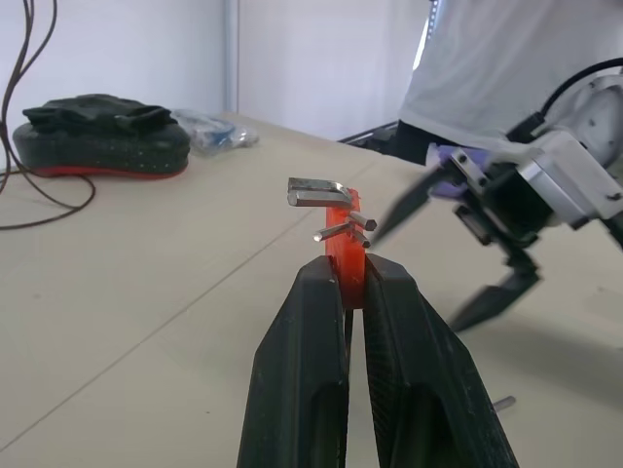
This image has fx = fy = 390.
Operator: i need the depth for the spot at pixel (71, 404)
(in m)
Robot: The spot at pixel (71, 404) sits about 0.239 metres away.
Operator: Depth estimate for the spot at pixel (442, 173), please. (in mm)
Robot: Its depth is about 219 millimetres.
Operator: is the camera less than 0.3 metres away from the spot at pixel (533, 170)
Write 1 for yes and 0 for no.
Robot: 1
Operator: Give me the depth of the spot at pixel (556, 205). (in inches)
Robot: Roughly 7.6 inches.
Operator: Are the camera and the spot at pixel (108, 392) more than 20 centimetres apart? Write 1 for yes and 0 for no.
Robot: 1
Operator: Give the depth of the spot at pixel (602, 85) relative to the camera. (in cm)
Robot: Roughly 22.0 centimetres from the viewpoint.
